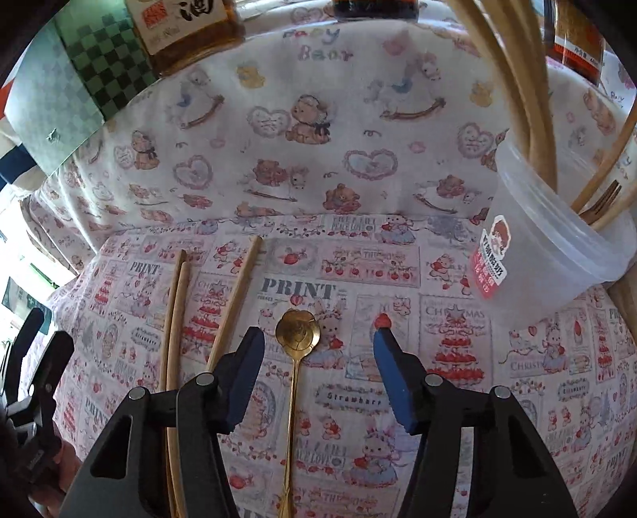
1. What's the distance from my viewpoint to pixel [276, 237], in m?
0.201
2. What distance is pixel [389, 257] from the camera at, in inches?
6.9
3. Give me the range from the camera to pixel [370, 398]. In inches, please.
5.0
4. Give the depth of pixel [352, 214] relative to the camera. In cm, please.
19.9
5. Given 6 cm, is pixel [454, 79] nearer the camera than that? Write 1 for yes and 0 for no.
0
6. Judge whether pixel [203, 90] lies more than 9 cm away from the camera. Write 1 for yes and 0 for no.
1
